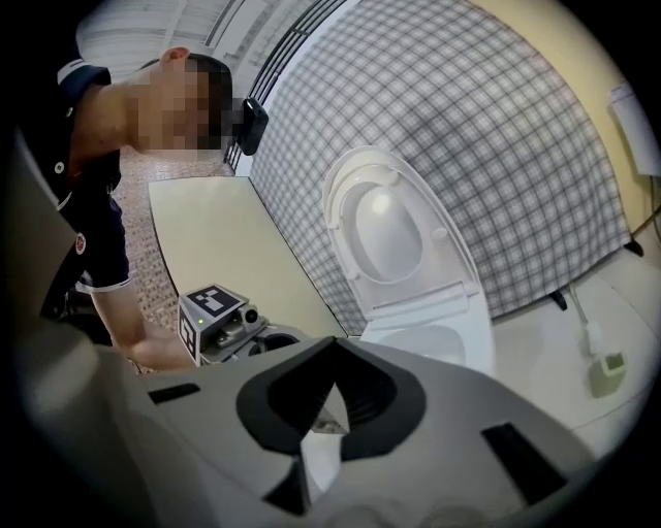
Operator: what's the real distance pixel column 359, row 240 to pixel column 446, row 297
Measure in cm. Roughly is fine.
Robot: 32 cm
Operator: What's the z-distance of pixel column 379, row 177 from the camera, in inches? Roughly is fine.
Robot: 15 in
